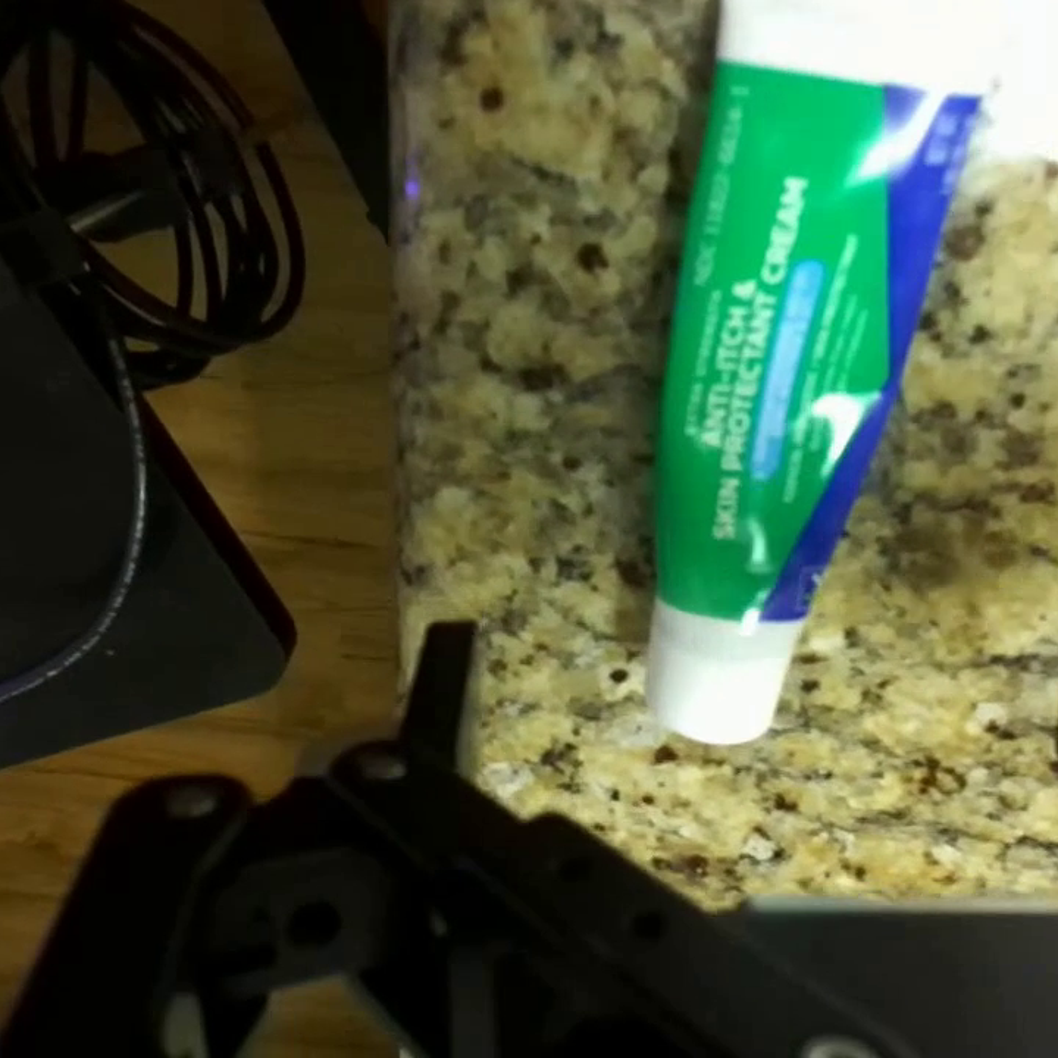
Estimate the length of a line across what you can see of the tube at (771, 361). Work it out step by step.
Actual size ~ 3.4 cm
Edges: (671, 346), (899, 381)
Size in pixels = sqrt((899 - 671)**2 + (381 - 346)**2) = 231 px
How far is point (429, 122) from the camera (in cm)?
15.5
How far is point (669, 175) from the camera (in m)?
0.16
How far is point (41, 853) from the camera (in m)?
1.56
